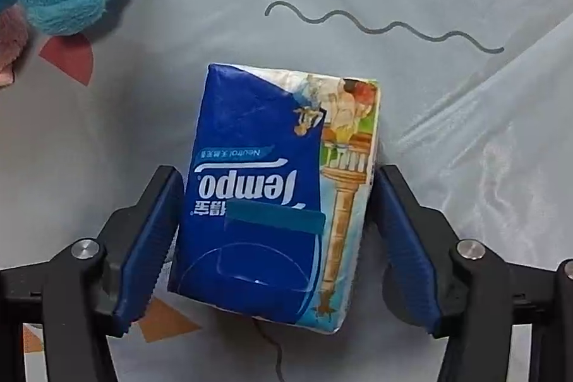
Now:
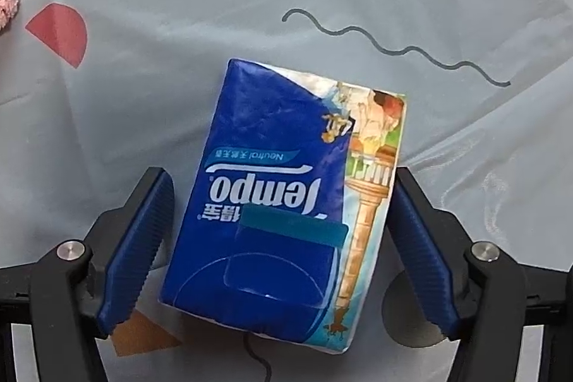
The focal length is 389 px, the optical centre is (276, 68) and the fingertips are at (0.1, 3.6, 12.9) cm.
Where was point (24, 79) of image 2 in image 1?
[43, 102]
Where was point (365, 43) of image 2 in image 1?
[348, 26]
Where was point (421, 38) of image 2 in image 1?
[405, 13]
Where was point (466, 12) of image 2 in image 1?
out of view
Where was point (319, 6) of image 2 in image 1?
out of view
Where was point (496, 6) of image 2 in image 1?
out of view
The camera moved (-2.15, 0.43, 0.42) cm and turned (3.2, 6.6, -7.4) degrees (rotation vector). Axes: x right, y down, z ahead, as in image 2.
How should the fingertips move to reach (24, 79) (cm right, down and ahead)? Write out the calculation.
In image 1: (43, 102)
Lens distortion: noticeable, but triangulation still works here
With the camera's turn undone = (43, 102) rotated by (-3.2, -6.6, 7.4) degrees = (-28, 92)
Parallax in x = -28 - 24 = -52 px
Pixels from centre = -28 - 276 = -304 px
Depth = (focal length × move right - pixels from centre × move ahead) / parallax = (389 × (-2.15) - (-304) × 0.42) / (-52) = (-836.35 - (-127.68)) / (-52) = -708.67 / (-52) = 13.6 cm
Right of the camera ≈ -10.3 cm
Down from the camera ≈ 0.4 cm
From the fingertips = (right, down, depth) - fingertips = (-10.3, 0.4, 13.6) - (0.1, 3.6, 12.9) = (-10.4, -3.2, 0.7) cm
Would the fingertips close on that exact spot? no
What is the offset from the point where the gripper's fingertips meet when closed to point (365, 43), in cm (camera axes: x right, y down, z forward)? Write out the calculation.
In image 1: (348, 26)
Lens distortion: small
With the camera's turn undone = (348, 26) rotated by (-3.2, -6.6, 7.4) degrees = (306, 55)
Parallax in x = 306 - 365 = -59 px
Pixels from centre = 306 - 276 = 30 px
Depth = (focal length × move right - pixels from centre × move ahead) / parallax = (389 × (-2.15) - 30 × 0.42) / (-59) = (-836.35 - 12.6) / (-59) = -848.95 / (-59) = 14.4 cm
Right of the camera = (x - centre x) × depth / focal length = (365 - 276) × 14.4 / 389 = 3.3 cm
Down from the camera = (y - centre y) × depth / focal length = (43 - 68) × 14.4 / 389 = -0.9 cm
From the fingertips = (right, down, depth) - fingertips = (3.3, -0.9, 14.4) - (0.1, 3.6, 12.9) = (3.2, -4.5, 1.5) cm
Would the fingertips close on that exact spot? no
